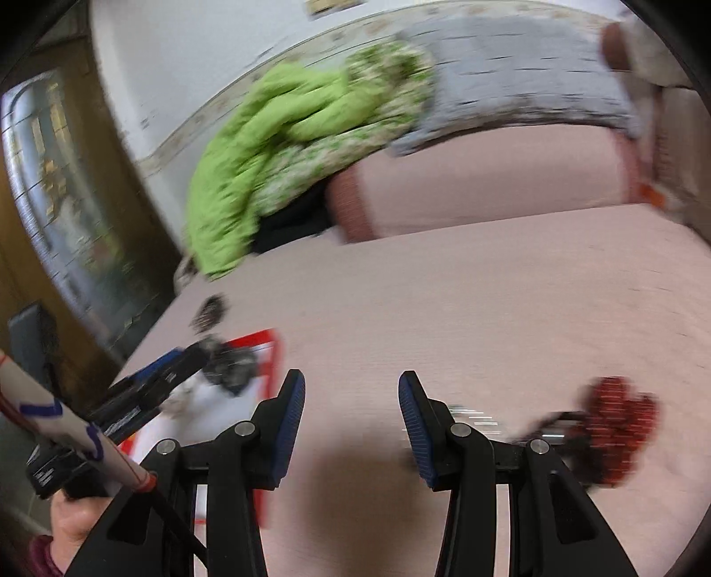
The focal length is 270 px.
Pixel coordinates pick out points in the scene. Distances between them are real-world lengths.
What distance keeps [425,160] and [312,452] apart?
54.5 cm

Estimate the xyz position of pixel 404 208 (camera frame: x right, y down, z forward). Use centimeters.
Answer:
(11.2, -20.7, 54.5)

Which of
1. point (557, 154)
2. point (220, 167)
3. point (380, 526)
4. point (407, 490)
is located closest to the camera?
point (380, 526)

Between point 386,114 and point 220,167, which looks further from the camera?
point 220,167

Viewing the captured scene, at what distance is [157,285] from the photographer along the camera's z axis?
38.21 inches

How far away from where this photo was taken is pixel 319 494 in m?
0.20

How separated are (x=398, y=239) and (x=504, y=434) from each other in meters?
0.42

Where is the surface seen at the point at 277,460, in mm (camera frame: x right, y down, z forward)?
(-22, 46, 70)

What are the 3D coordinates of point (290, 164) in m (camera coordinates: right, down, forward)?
(-0.151, -0.353, 0.605)

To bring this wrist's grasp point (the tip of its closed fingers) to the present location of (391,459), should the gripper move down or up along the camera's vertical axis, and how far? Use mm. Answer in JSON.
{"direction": "down", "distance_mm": 95}

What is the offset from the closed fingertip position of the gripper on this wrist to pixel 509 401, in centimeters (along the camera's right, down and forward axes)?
(14.3, 4.9, 7.8)

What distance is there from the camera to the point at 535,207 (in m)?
0.45

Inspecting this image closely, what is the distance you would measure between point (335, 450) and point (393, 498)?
0.07 meters

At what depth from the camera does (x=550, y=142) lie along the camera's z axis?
1.242 feet

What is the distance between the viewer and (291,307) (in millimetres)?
457

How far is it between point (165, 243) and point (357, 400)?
1182 mm

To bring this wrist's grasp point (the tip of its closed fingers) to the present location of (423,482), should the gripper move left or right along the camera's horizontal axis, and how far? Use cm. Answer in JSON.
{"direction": "right", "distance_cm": 5.7}

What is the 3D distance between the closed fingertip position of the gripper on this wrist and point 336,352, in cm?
21.1

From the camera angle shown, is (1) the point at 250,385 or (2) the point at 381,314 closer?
(1) the point at 250,385

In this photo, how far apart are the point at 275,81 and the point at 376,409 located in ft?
2.55

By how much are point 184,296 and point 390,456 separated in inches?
29.88

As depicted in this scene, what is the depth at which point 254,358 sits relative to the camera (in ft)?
1.06

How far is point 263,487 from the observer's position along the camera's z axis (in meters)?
0.06

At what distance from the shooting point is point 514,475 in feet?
0.20

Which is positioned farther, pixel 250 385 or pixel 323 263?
pixel 323 263

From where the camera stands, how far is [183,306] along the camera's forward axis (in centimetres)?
65.5

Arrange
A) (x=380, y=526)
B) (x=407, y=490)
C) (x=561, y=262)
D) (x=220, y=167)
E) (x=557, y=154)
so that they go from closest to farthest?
(x=380, y=526)
(x=407, y=490)
(x=561, y=262)
(x=557, y=154)
(x=220, y=167)
